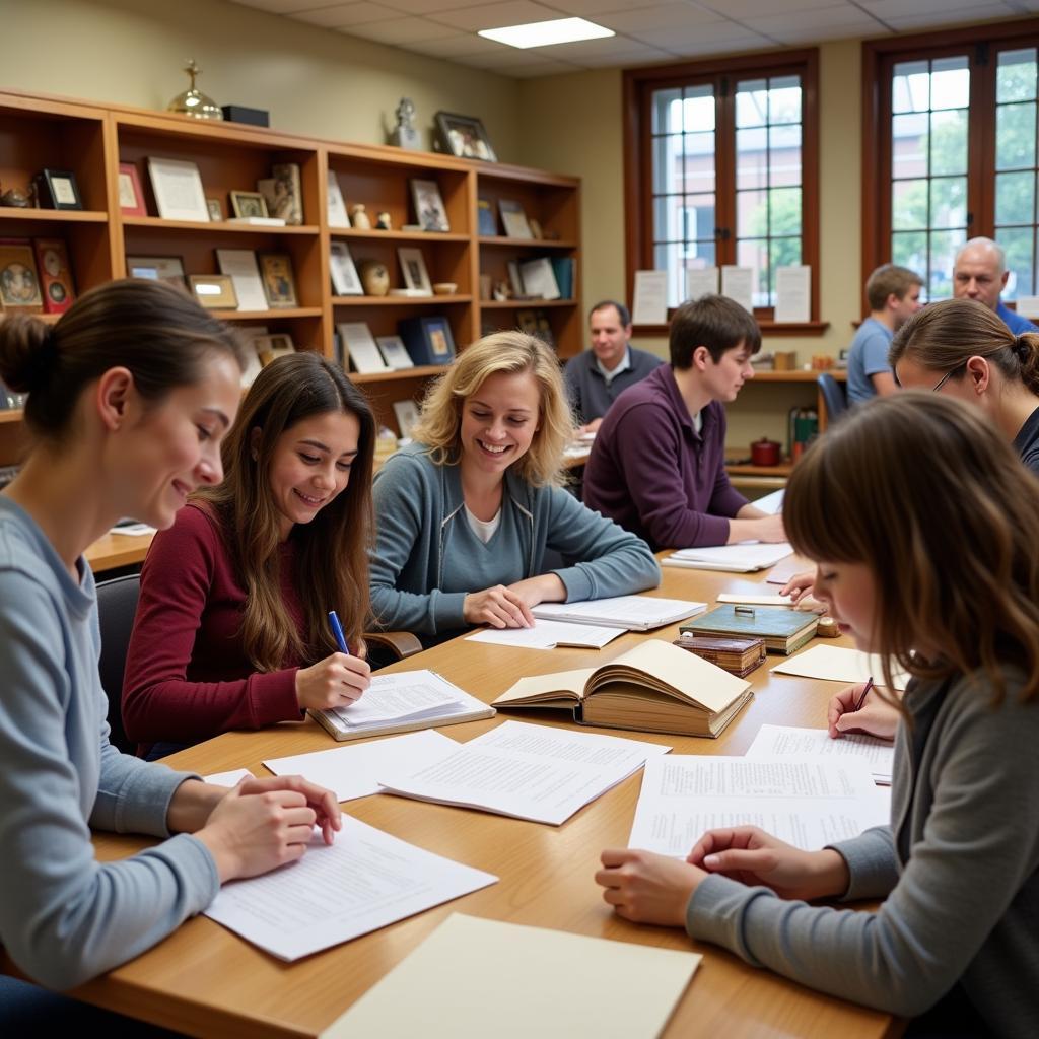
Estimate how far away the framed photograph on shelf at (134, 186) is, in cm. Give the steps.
Edges: (124, 162), (134, 217)
Actual span: about 20.1 cm
Apparent span = sqrt((134 - 124)^2 + (217 - 162)^2) = 56 px
Focal length: about 1190 px
Depth = focal length * actual span / apparent span = 1190 * 20.1 / 56 = 427.1 cm
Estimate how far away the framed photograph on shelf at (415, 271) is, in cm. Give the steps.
Edges: (409, 247), (419, 296)
Actual span: about 25.2 cm
Apparent span = sqrt((419 - 409)^2 + (296 - 247)^2) = 50 px
Depth = focal length * actual span / apparent span = 1190 * 25.2 / 50 = 599.8 cm
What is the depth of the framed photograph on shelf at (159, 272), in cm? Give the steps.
Edges: (127, 272), (185, 273)
Actual span: about 21.9 cm
Apparent span = sqrt((185 - 127)^2 + (273 - 272)^2) = 58 px
Depth = focal length * actual span / apparent span = 1190 * 21.9 / 58 = 449.3 cm
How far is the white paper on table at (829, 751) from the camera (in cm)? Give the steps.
Edges: (754, 736), (892, 767)
Actual span: about 19.5 cm
Apparent span = sqrt((892 - 754)^2 + (767 - 736)^2) = 141 px
Depth = focal length * actual span / apparent span = 1190 * 19.5 / 141 = 164.6 cm
